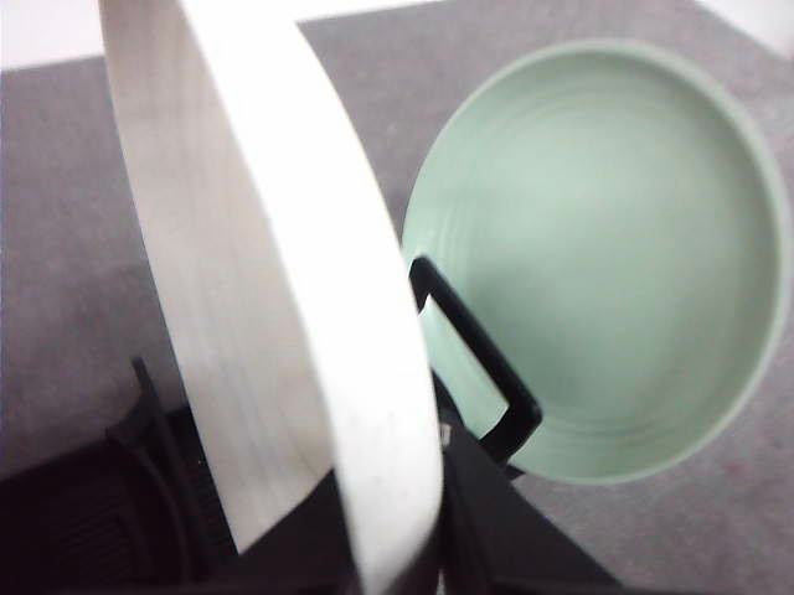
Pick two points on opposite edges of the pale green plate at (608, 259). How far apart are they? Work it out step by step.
Physical size ≈ 19.0 cm
Edges: (515, 63), (708, 441)
Apparent size = √((708 − 515)² + (441 − 63)²) = 424 px
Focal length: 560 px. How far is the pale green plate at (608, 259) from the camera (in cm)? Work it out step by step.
Distance from the camera = focal length × physical size / apparent size = 560 × 19.0 / 424 = 25.1 cm
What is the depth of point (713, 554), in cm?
30.6
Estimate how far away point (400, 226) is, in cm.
42.2
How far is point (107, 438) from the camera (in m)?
0.273
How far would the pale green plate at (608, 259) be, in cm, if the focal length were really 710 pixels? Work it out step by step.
Distance from the camera = focal length × physical size / apparent size = 710 × 19.0 / 424 = 31.8 cm
